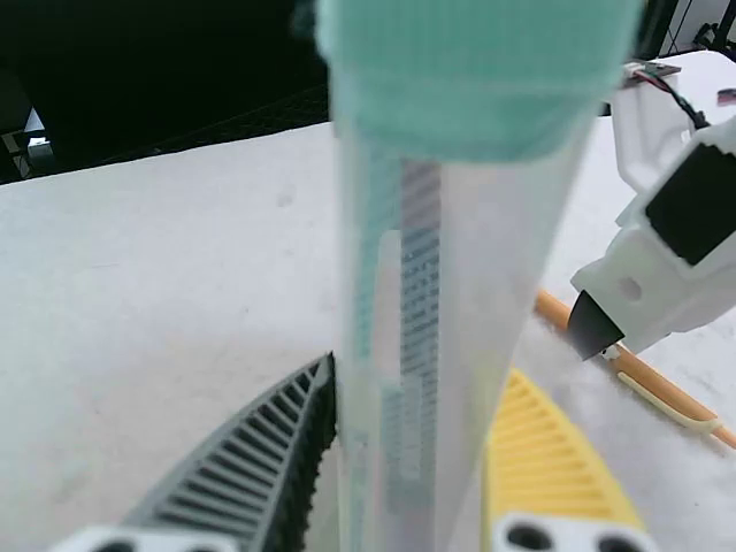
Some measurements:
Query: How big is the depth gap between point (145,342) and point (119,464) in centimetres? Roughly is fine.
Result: 6 centimetres
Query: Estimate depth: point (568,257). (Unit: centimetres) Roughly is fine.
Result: 36 centimetres
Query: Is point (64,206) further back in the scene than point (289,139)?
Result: no
